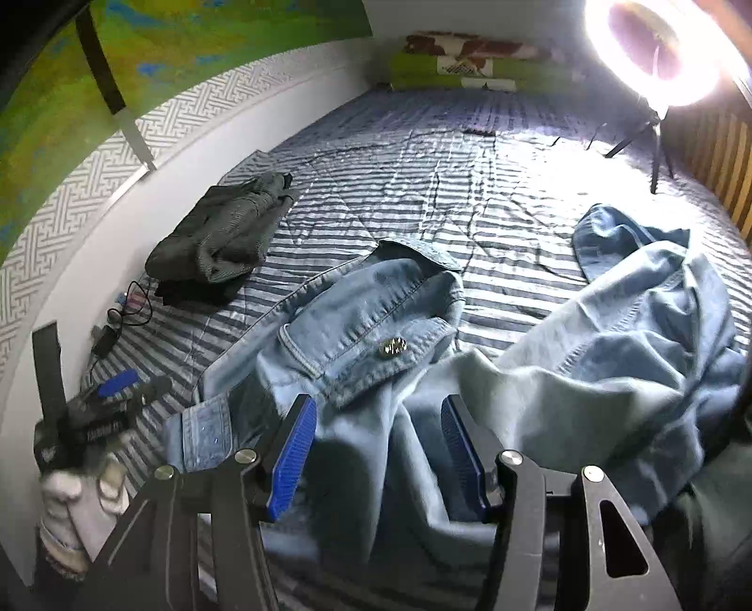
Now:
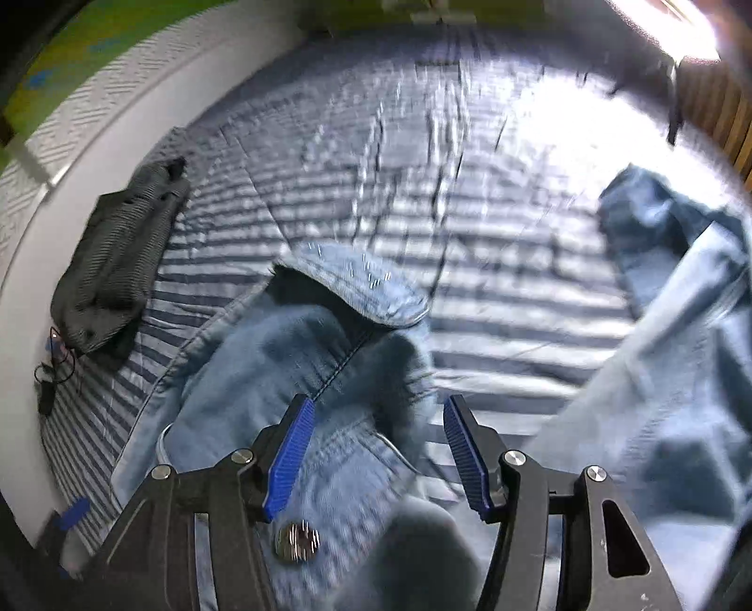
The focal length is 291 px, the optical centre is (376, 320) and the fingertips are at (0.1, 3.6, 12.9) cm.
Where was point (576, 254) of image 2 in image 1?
[552, 257]
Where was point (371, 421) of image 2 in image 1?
[428, 314]
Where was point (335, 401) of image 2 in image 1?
[410, 304]
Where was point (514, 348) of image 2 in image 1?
[509, 299]
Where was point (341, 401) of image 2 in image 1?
[414, 304]
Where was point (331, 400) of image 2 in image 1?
[408, 304]
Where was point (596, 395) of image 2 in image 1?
[557, 317]
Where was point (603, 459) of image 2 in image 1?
[560, 353]
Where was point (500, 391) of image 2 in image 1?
[500, 317]
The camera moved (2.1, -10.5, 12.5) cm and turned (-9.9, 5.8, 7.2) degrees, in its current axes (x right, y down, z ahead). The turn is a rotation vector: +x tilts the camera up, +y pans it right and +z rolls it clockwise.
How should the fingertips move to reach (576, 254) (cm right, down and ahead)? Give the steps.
Match in image 1: (552, 257)
Lens distortion: too large to triangulate
Depth ≈ 17.3 cm
Right of the camera ≈ 14.8 cm
Down from the camera ≈ -4.9 cm
From the fingertips = (right, down, depth) - fingertips = (14.8, -4.9, 17.3) - (0.1, 3.6, 12.9) = (14.7, -8.5, 4.4) cm
Is that point where the fingertips would close? no
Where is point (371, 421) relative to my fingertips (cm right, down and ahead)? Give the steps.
Match in image 1: (428, 314)
Lens distortion: small
With the camera's turn undone = (428, 314) rotated by (9.9, -5.8, -7.2) degrees = (394, 259)
Parallax in y = 259 - 421 = -162 px
Pixels from centre = 259 - 320 = -61 px
Depth = (focal length × move down - pixels from centre × move ahead) / parallax = (291 × (-10.5) - (-61) × 12.5) / (-162) = (-3055.5 - (-762.5)) / (-162) = -2293 / (-162) = 14.2 cm
Right of the camera ≈ -0.3 cm
Down from the camera ≈ 5.1 cm
From the fingertips = (right, down, depth) - fingertips = (-0.3, 5.1, 14.2) - (0.1, 3.6, 12.9) = (-0.4, 1.5, 1.3) cm
Is that point where the fingertips would close? maybe
